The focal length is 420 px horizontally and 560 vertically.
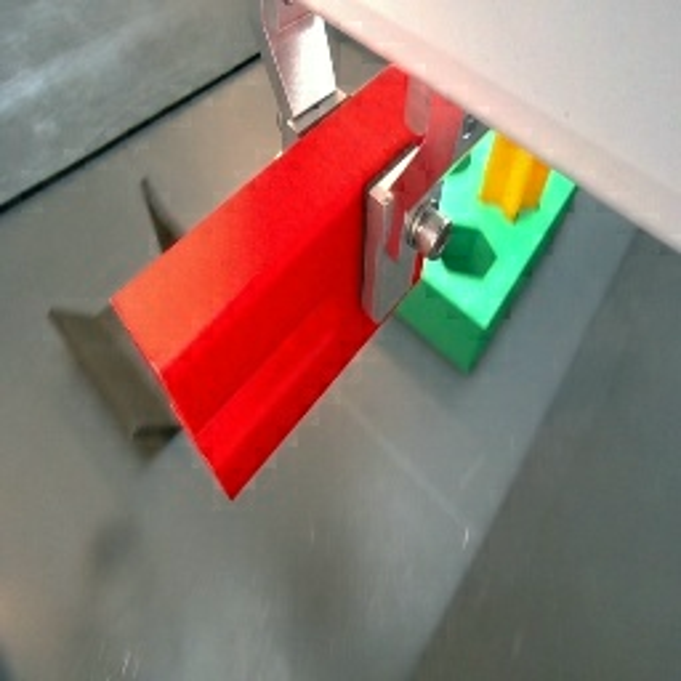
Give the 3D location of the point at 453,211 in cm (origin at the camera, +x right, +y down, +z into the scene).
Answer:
(10.8, -8.6, 37.0)

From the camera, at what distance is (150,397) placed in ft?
1.047

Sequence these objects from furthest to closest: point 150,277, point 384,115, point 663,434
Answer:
point 663,434 → point 384,115 → point 150,277

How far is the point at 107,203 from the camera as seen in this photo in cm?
43.8

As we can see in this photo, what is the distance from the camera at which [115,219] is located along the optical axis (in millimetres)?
428

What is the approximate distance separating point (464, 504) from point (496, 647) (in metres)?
0.085

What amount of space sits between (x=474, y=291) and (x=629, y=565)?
0.554ft

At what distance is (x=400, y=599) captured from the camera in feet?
0.882

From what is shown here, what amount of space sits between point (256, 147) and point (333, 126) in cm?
37.9

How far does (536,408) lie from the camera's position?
33.7 cm

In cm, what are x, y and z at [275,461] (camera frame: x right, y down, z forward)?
(-4.3, 6.8, 31.1)

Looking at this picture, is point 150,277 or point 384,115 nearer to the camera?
point 150,277

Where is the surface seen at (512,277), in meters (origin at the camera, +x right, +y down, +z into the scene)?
(0.145, -0.038, 0.334)

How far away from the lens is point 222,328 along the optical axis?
109 mm

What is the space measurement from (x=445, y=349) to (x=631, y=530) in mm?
162

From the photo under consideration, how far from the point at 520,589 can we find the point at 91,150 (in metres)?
0.519

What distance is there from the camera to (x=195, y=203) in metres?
0.441

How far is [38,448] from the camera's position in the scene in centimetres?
31.1

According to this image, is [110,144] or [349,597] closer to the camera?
[349,597]

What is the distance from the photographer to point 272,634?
25.8cm

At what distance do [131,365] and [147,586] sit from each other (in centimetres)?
13.2

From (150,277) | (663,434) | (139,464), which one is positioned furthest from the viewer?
(139,464)

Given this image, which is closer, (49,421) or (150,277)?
(150,277)
